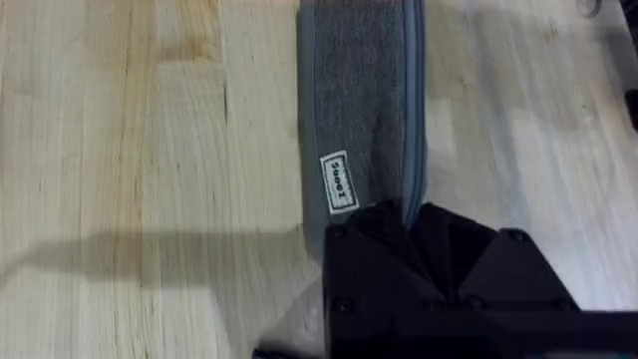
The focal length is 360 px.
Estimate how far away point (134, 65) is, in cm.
25.3
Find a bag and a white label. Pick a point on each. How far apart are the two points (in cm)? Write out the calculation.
Bag: at (360, 110), depth ≈ 22.3 cm
White label: at (337, 181), depth ≈ 22.8 cm
Offset across the image ≈ 4.6 cm
Depth offset = 22.8 − 22.3 = 0.5 cm
Straight-line distance = √(offset across the image² + depth offset²) = √(4.6² + 0.5²) = 4.6 cm
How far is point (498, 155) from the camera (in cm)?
32.0
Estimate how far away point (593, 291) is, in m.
0.312
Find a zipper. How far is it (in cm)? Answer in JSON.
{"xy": [416, 100], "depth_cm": 20.3}
